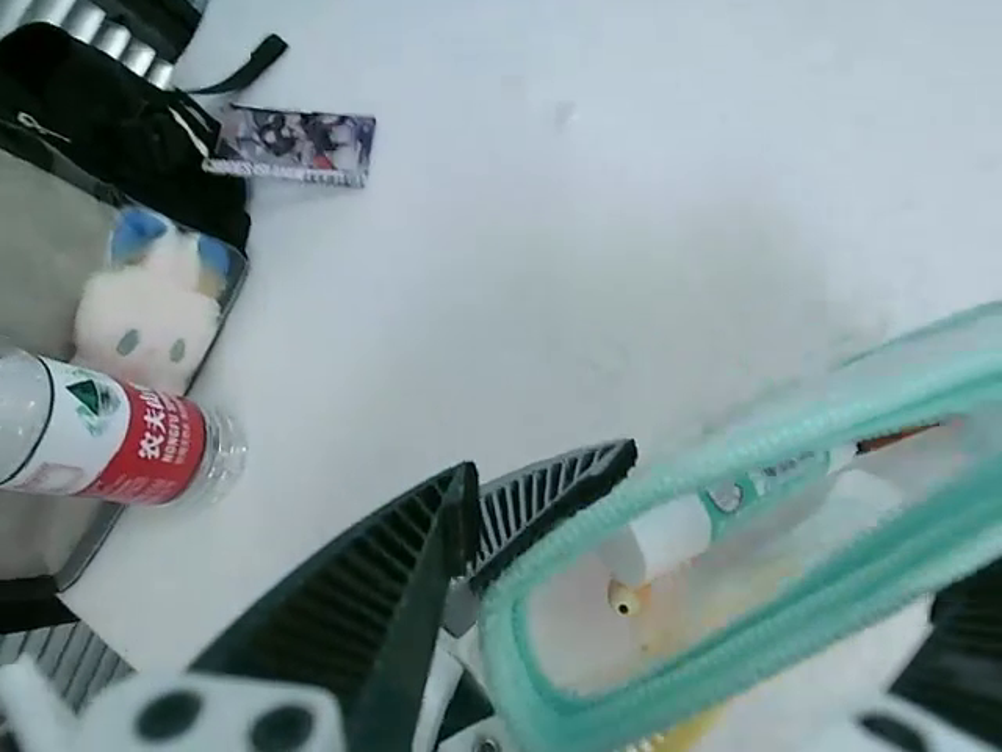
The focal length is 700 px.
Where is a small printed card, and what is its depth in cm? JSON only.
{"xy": [290, 146], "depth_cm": 43.7}
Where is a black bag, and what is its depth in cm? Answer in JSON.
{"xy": [111, 112], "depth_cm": 38.4}
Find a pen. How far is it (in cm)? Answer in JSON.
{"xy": [689, 527], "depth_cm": 16.9}
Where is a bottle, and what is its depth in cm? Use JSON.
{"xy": [111, 442], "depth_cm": 33.3}
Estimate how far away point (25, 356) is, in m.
0.31
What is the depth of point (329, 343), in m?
0.41
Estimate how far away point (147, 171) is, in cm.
39.5
